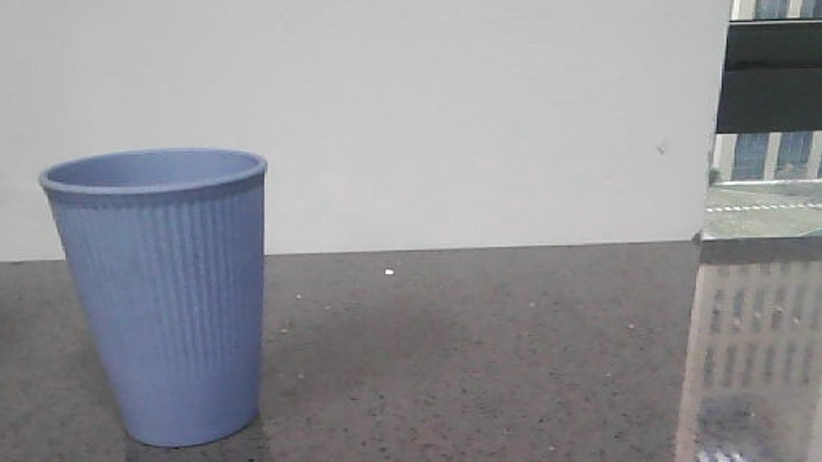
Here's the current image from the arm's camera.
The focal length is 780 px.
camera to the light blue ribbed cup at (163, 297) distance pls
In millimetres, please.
282mm
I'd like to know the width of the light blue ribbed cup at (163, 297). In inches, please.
2.7in
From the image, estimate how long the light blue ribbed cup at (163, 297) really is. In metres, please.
0.125m
